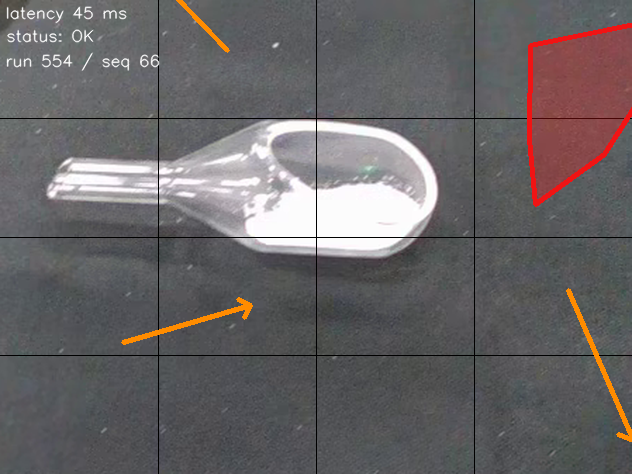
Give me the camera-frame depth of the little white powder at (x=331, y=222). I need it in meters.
0.230 m.
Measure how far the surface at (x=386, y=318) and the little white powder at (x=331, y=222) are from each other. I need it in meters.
0.029 m.
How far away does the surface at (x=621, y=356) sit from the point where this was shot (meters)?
0.216 m.
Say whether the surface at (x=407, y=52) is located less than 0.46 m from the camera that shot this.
Yes.
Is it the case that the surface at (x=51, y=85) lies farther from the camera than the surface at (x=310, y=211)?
Yes.
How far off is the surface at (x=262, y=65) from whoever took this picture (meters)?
0.282 m.
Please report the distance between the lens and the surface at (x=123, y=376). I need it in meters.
0.215 m.
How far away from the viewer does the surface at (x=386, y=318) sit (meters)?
0.224 m.
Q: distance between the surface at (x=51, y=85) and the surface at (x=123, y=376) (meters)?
0.113 m.
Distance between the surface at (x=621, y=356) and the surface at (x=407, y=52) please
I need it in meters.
0.121 m.
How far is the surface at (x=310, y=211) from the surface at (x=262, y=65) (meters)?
0.073 m.
